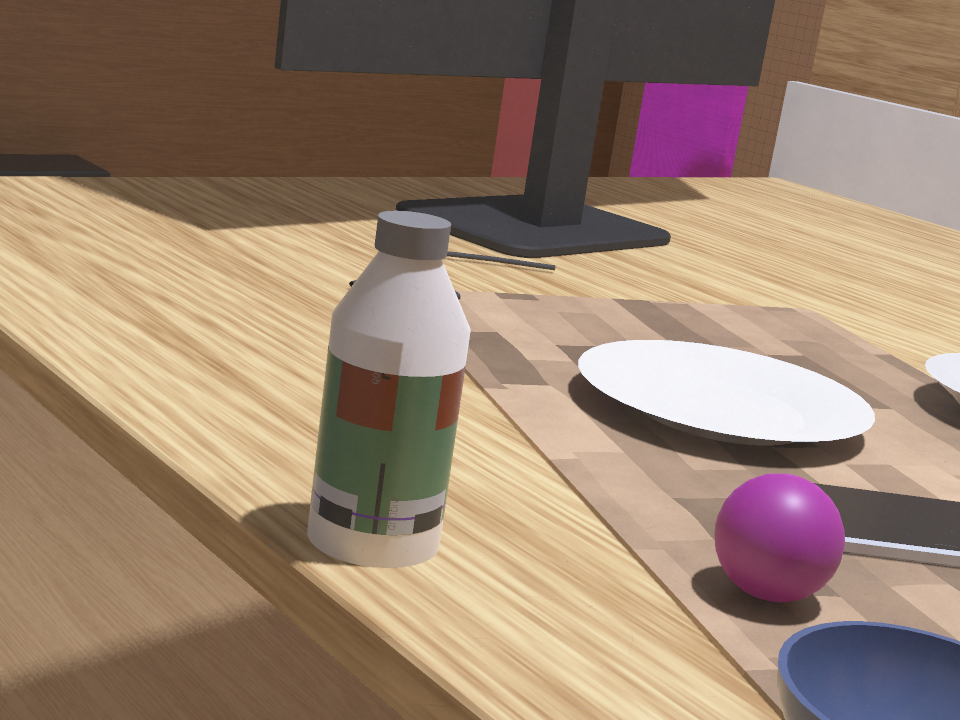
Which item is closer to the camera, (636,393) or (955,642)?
(955,642)

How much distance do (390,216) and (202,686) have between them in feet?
5.807

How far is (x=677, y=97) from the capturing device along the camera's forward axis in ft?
12.059

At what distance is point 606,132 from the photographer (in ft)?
16.616

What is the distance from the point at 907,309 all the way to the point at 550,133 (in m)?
0.338

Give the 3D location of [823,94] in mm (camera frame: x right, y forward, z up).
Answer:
(423, 1758, 327)

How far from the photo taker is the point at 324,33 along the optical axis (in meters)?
1.063

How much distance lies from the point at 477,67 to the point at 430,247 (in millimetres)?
645

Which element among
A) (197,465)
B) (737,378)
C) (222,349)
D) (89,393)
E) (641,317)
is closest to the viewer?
(197,465)

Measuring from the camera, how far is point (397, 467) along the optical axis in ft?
1.914

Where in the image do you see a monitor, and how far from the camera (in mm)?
(567, 94), 1235 mm

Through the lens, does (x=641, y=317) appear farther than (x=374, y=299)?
Yes

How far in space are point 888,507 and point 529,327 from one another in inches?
12.72

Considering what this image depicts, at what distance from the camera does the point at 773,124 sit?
447.5cm

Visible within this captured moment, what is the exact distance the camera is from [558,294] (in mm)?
1084

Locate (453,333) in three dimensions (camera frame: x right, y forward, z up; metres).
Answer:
(-0.011, 0.579, 0.011)

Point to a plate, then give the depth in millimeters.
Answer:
(726, 392), 880 millimeters

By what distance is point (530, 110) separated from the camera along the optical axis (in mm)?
2348

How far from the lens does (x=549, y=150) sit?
1.246m
